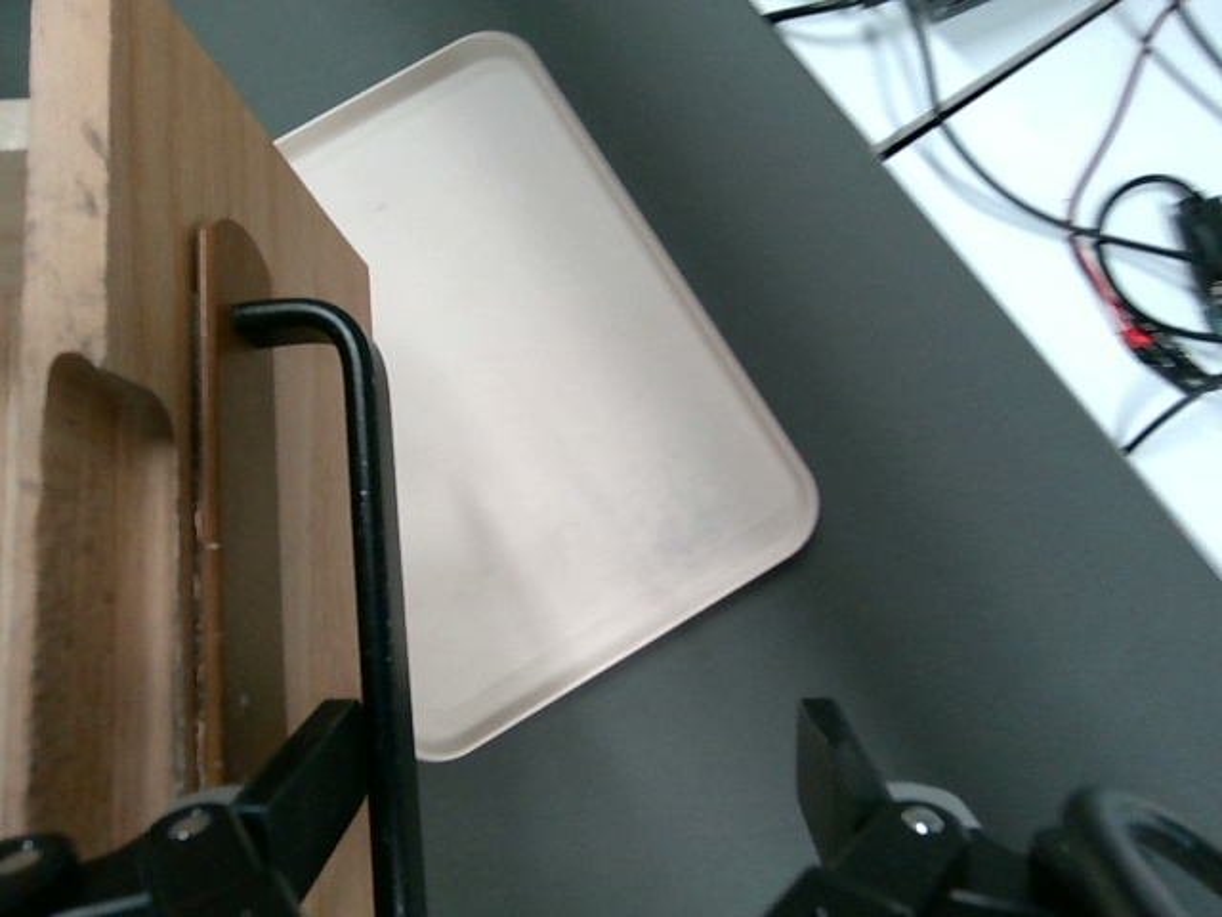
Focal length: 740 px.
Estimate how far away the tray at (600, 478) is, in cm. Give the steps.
True size ≈ 38.6 cm
Edges: (313, 122), (635, 648)
Size in pixels = √((635 − 313)² + (648 − 122)²) = 617 px
Depth = focal length × true size ÷ size in pixels = 740 × 38.6 ÷ 617 = 46.3 cm
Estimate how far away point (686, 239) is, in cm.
45.1
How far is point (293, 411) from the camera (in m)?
0.185
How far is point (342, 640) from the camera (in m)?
0.198
